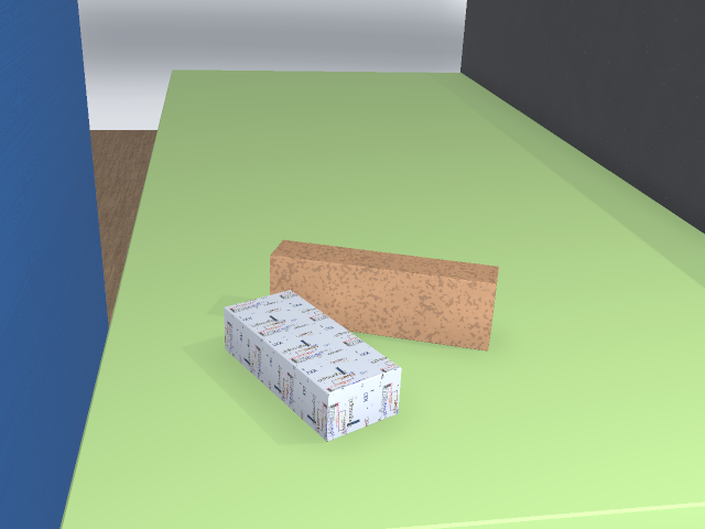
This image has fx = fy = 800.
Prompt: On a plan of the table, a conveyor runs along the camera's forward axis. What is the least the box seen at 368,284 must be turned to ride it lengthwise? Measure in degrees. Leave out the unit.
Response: 78

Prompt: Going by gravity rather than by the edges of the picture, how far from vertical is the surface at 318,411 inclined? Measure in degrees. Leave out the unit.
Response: 0

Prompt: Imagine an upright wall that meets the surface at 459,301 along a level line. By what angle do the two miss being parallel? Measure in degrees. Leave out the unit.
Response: 0

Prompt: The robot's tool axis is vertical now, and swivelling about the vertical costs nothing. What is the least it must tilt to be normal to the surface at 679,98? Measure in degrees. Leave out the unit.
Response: 90

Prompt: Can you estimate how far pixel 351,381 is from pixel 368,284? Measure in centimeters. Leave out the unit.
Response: 17.1

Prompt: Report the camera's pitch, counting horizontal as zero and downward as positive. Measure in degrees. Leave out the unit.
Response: 24

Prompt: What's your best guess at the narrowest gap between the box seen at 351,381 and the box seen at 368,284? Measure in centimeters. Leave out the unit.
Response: 1.6

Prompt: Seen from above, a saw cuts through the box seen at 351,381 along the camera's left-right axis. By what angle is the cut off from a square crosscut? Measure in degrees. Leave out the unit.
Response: 37

